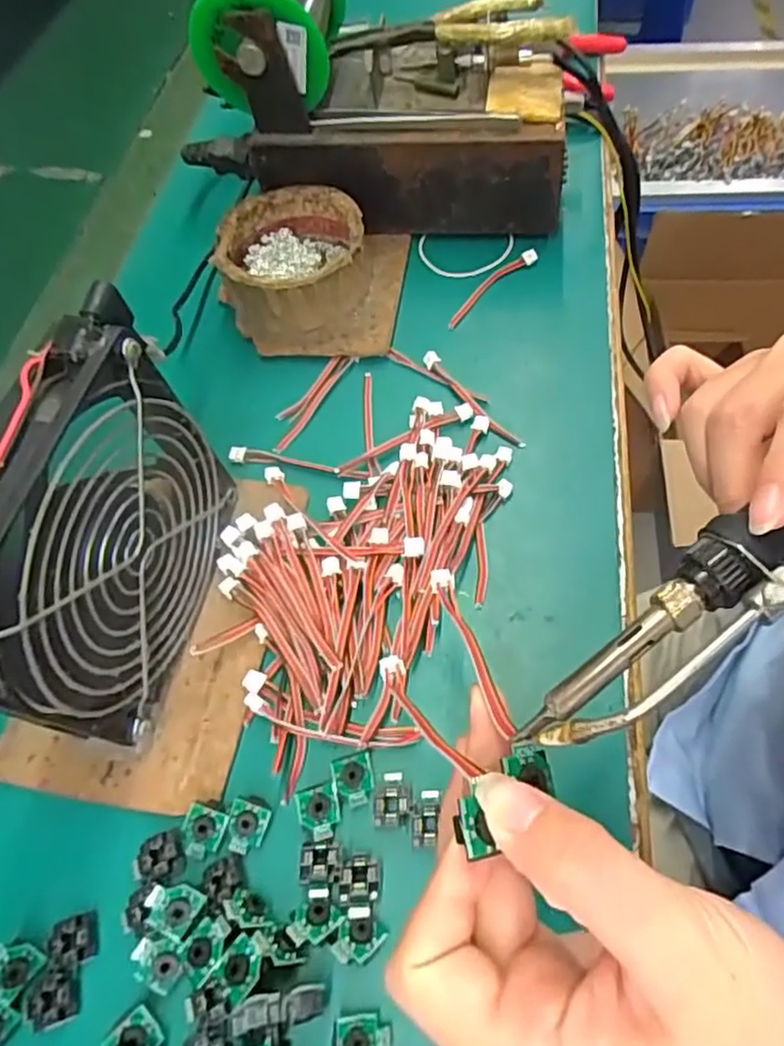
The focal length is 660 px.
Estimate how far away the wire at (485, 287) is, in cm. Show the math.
Edges: (449, 322), (537, 252)
Physical size ≈ 6.7 cm
Size in the image = sqrt((537 - 449)^2 + (322 - 252)^2) = 112 px
Distance = focal length * physical size / size in the image = 660 * 6.7 / 112 = 39.5 cm
